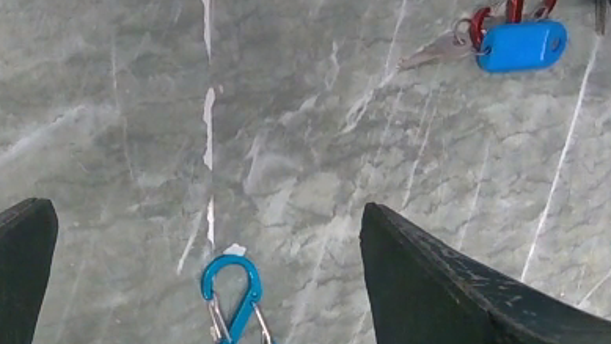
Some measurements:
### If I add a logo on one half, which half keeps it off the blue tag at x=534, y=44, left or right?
left

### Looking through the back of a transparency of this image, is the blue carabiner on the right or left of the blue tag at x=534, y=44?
right

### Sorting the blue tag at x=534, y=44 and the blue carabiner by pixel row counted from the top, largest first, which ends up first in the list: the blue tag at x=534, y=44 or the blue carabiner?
the blue carabiner

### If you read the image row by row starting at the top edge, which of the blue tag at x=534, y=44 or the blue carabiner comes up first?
the blue tag

